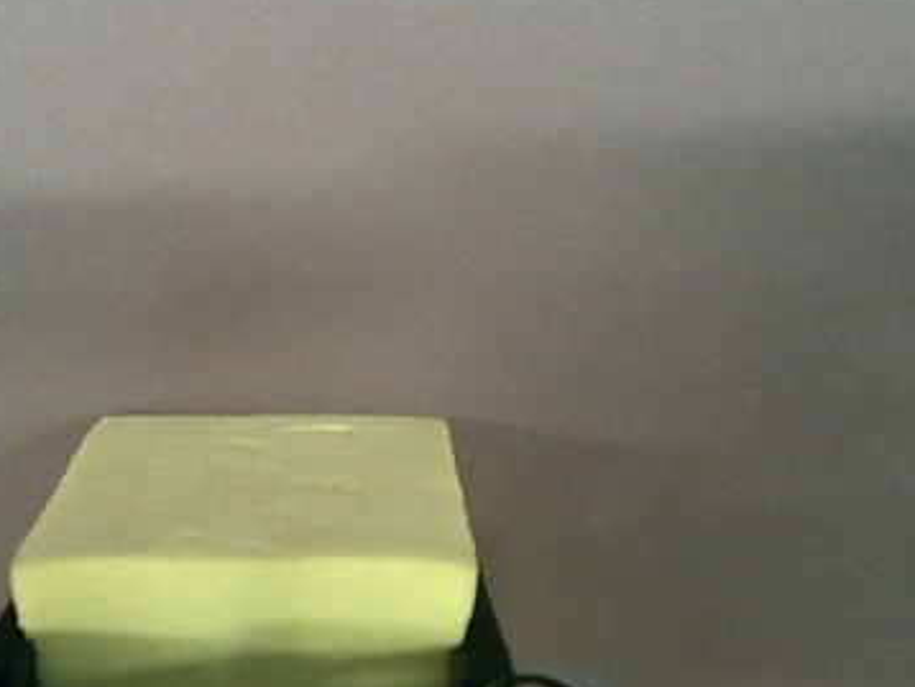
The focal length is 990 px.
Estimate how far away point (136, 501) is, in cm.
13.5
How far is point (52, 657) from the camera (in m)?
0.12
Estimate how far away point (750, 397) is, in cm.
17.5
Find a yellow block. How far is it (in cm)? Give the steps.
Position in the image: (246, 588)
Edge pixels: (37, 639), (458, 639)
Apparent size = 458 - 37 = 421 px
True size ≈ 5.3 cm
Depth = focal length * true size / apparent size = 990 * 5.3 / 421 = 12.5 cm
